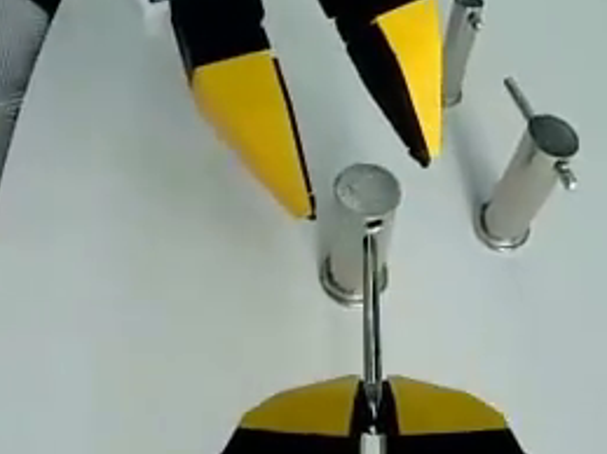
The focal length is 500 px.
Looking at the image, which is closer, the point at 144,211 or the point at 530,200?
the point at 530,200

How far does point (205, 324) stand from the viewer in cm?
19.1

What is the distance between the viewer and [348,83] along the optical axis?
0.26 meters

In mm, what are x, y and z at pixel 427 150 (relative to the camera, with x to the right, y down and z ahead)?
(37, -22, 143)

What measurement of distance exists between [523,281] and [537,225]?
30mm

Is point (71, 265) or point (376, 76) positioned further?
point (71, 265)

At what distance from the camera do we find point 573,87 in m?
0.25

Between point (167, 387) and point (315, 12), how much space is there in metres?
0.23

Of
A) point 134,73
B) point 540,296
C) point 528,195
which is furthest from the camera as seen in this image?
point 134,73

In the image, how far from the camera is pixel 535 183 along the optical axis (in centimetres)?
16.4

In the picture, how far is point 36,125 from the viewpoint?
9.72 inches

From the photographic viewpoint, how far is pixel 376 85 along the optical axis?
14.2cm

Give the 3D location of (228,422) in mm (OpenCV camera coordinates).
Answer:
(-28, 72, 172)

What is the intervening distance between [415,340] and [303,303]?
0.151 ft

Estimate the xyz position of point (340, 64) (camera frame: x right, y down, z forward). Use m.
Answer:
(0.020, -0.089, 0.263)

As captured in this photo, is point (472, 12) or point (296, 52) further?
point (296, 52)

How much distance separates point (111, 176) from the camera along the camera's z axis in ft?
0.75

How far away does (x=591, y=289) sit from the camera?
19.1 cm

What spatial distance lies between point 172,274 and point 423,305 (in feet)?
0.34

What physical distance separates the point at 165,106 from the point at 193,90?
13.8 cm

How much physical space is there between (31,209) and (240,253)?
110mm

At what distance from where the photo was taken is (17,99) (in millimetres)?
279

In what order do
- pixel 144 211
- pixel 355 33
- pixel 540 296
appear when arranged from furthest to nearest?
pixel 144 211, pixel 540 296, pixel 355 33
